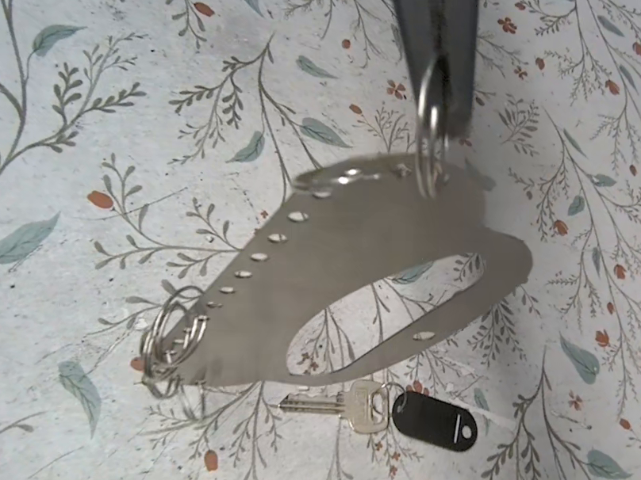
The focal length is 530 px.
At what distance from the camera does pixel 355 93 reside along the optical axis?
13.92 inches

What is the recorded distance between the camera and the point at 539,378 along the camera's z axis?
0.290m

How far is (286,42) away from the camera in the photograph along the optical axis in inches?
14.13

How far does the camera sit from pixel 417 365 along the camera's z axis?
0.918ft

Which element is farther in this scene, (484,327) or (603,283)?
(603,283)

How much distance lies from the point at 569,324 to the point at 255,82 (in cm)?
23.4

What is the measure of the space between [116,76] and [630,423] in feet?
1.125

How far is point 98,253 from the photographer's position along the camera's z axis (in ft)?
0.907

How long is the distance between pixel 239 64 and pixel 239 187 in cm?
7.8

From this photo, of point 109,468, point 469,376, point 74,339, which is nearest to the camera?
point 109,468

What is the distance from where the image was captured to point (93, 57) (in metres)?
0.323

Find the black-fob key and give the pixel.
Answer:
(432, 422)

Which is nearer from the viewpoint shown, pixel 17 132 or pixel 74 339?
pixel 74 339

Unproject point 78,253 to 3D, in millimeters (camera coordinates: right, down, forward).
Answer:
(-101, 7, 275)

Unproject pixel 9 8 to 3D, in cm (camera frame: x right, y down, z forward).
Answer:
(-14.6, -10.6, 32.6)

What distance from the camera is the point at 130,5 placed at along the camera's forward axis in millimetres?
344

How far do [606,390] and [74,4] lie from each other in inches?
14.23

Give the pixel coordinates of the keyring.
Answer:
[368,409]

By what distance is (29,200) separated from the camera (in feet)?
0.926
